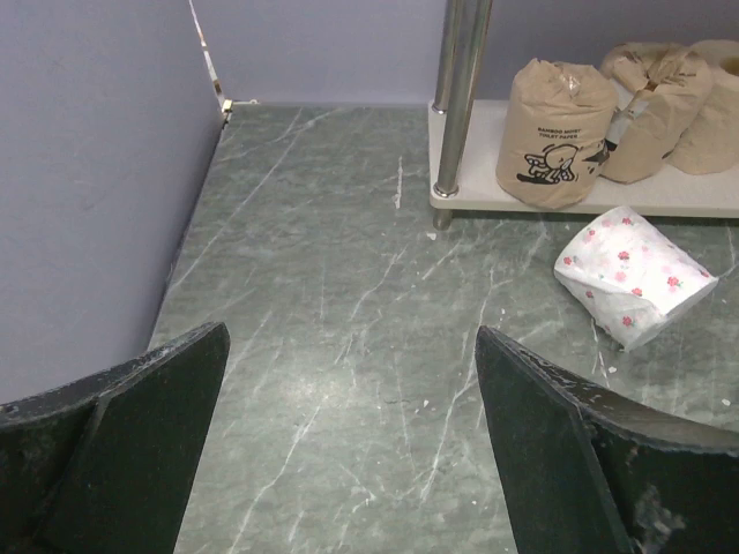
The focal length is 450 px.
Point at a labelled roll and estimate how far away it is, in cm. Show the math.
Location: (552, 155)
Endpoints: (543, 206), (570, 63)
Apparent size = √((570 - 543)² + (206 - 63)²) = 146 px
True size ≈ 15.1 cm
Distance from the camera = focal length · true size / apparent size = 450 · 15.1 / 146 = 46.5 cm
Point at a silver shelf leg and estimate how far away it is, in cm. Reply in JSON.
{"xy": [463, 85], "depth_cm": 42.7}
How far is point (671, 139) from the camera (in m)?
0.49
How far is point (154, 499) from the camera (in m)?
0.10
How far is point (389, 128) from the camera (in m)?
0.71
